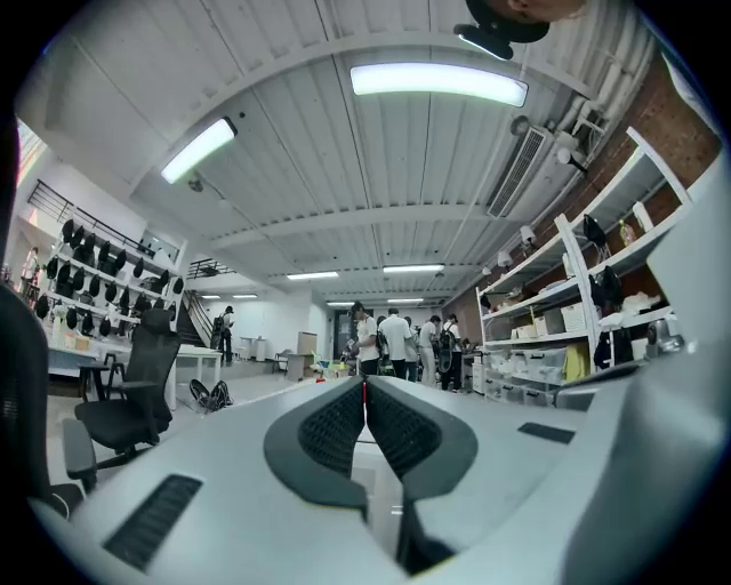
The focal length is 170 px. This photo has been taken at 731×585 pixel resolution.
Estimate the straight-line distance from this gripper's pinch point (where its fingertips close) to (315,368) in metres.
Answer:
2.496

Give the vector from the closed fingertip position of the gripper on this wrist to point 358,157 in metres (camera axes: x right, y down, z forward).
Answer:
(-0.059, -1.532, 1.488)

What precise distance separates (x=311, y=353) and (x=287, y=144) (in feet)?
15.392

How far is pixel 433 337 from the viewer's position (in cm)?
361.2

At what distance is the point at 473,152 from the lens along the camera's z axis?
1375 millimetres

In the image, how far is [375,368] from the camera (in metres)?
2.308

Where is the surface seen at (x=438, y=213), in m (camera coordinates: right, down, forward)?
(1.055, -1.124, 2.193)

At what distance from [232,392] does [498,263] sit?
496.5 centimetres

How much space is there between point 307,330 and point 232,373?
227.7cm

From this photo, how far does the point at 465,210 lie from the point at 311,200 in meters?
2.192

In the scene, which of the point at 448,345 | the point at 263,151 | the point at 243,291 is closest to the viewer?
the point at 263,151

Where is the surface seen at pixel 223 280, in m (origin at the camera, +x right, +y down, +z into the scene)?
(-4.369, -0.392, 4.565)

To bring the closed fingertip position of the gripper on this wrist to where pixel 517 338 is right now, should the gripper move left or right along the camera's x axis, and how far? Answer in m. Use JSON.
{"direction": "right", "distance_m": 2.027}

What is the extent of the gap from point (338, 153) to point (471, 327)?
484.7 centimetres

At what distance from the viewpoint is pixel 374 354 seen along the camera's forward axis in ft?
7.622

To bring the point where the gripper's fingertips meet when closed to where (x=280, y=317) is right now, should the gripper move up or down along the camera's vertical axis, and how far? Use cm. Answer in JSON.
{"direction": "down", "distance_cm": 67.0}

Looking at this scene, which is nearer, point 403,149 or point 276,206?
point 403,149

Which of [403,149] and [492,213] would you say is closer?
[403,149]

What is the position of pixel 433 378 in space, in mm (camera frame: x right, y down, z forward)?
(1559, 1898, 3441)

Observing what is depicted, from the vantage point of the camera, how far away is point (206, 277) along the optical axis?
4.572 metres

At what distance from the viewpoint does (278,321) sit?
485.6cm

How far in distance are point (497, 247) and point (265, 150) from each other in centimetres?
426.1

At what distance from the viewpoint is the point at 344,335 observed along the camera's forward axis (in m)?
5.523

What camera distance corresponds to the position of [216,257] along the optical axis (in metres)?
3.074

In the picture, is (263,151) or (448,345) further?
(448,345)

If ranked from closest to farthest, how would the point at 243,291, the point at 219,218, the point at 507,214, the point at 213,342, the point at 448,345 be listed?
the point at 507,214 → the point at 219,218 → the point at 448,345 → the point at 213,342 → the point at 243,291

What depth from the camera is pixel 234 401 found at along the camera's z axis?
6.952ft
